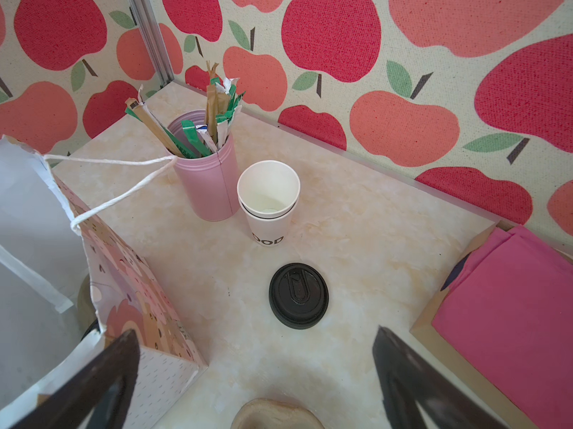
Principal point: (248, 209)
**With x right, y down, z forward as the camera axes, give the position of the black lid relative to the gripper's fingertips in cm.**
6.5, 7.1, 26.2

